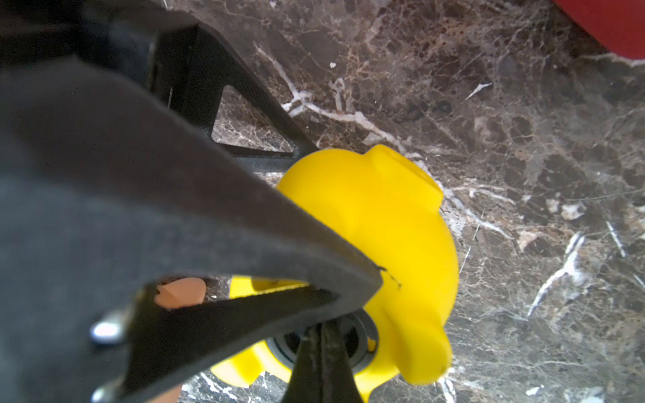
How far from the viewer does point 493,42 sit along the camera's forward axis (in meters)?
0.151

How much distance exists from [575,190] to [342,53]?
19.3 cm

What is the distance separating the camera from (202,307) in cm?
6.2

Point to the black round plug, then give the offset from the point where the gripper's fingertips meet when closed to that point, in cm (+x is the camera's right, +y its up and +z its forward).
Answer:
(364, 336), offset (1.5, 0.4, -1.2)

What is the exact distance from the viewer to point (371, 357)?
0.285 feet

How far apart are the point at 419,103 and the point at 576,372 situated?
0.246m

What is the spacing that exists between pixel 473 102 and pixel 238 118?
169 millimetres

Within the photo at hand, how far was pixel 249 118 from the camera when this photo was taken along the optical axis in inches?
6.61

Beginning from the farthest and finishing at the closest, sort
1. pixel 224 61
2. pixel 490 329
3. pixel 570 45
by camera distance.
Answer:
pixel 490 329 > pixel 570 45 > pixel 224 61

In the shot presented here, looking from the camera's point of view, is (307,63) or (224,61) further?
(307,63)

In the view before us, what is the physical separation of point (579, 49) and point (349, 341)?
22.4cm

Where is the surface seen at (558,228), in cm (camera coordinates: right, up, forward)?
(17.8, -2.0, 16.9)

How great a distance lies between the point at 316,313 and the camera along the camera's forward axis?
0.228 ft

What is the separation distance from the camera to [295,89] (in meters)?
0.163

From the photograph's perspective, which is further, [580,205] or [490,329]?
[490,329]

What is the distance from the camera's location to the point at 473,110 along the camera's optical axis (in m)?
0.159

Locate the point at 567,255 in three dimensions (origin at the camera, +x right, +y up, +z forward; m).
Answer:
(0.188, -0.039, 0.172)

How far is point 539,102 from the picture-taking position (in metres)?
0.156
